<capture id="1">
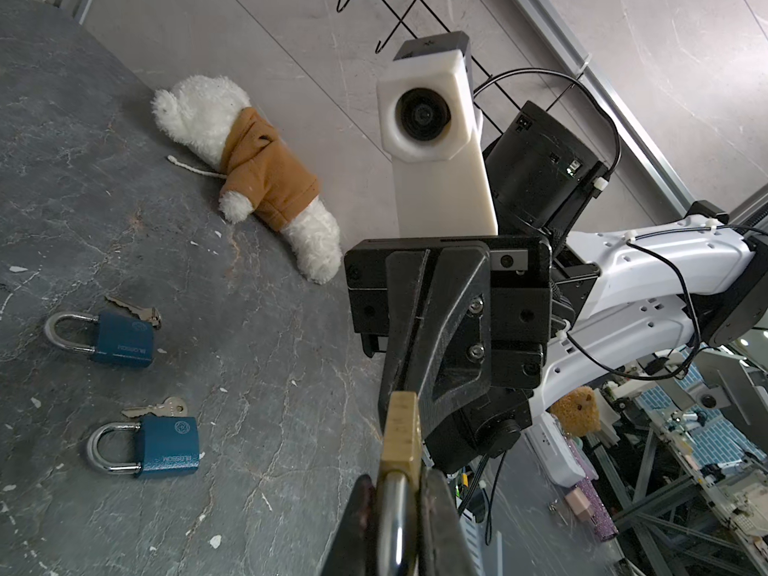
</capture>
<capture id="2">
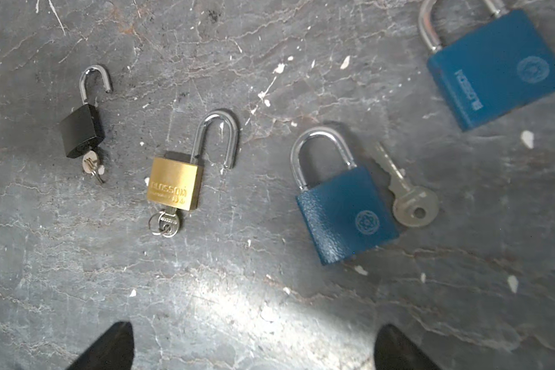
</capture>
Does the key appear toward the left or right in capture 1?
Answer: Left.
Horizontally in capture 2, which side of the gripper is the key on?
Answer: Right.
